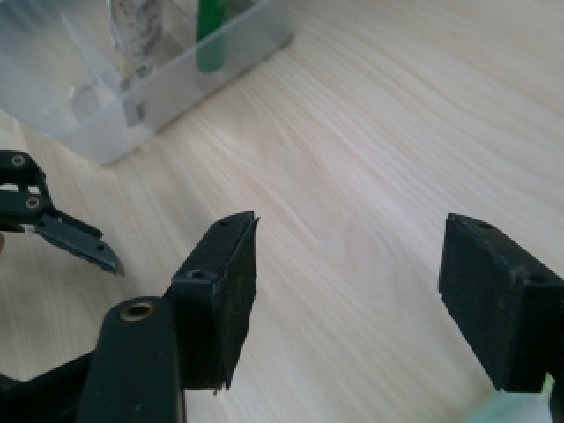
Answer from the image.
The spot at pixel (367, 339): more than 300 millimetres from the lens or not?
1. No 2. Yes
1
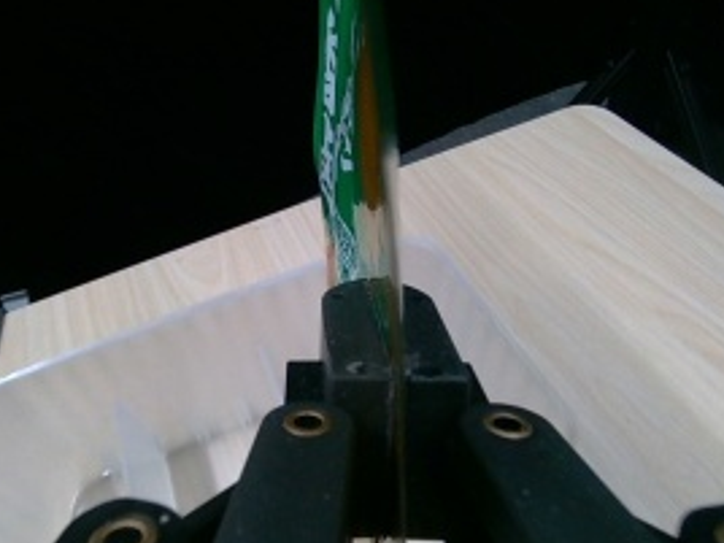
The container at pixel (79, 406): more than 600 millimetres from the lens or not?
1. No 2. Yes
1
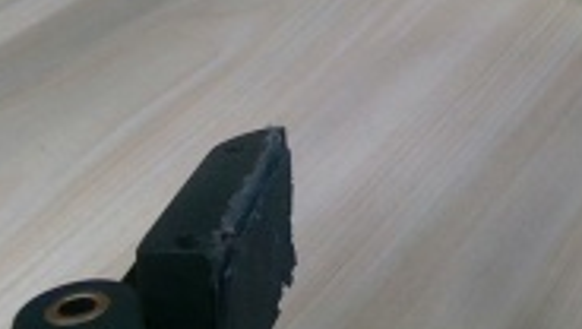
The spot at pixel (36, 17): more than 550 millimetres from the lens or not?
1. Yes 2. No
2
